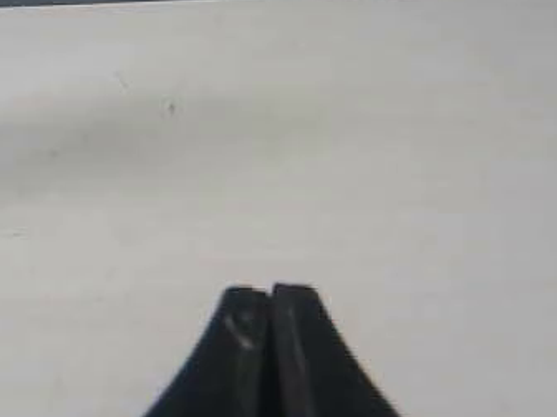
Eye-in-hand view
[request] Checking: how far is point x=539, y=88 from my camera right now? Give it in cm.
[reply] Around 49.4 centimetres.
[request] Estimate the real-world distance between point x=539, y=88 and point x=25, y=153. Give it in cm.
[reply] About 30.6 centimetres.
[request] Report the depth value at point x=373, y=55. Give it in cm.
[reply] 53.6 centimetres, roughly.
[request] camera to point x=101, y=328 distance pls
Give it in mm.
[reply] Depth: 354 millimetres.
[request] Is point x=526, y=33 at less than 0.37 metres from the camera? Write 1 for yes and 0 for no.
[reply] 0
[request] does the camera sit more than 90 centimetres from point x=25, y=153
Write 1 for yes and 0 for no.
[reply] 0
